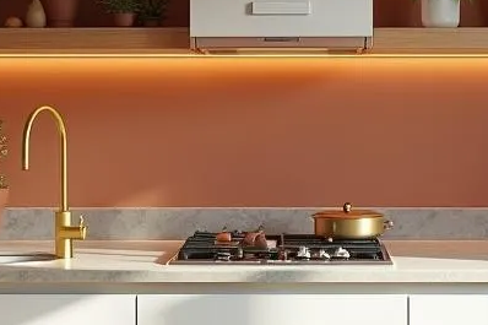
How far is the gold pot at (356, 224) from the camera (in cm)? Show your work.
Endpoints: (312, 222), (389, 222)
Physical span ≈ 22.1 cm
Apparent span = 389 - 312 = 77 px
Focal length ≈ 1370 px
Depth = focal length × physical span / apparent span = 1370 × 22.1 / 77 = 393.2 cm
